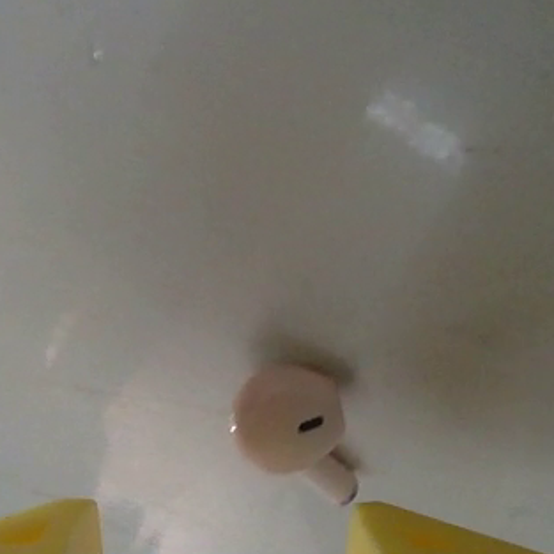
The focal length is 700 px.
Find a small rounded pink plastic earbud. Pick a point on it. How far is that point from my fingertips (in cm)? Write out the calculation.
Where the fingertips would meet: at (224, 531), depth ≈ 9.4 cm
Small rounded pink plastic earbud: at (285, 429), depth ≈ 9.7 cm
Forward = object depth - fingertip depth = 9.7 - 9.4 = 0.3 cm
Right of the fingertips ≈ 0.9 cm
Down from the fingertips ≈ -1.3 cm
Straight-line distance = √(forward² + right² + down²) = √(0.3² + 0.9² + (-1.3)²) = 1.6 cm
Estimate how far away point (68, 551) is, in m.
0.076
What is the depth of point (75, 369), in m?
0.122
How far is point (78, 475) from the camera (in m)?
0.154
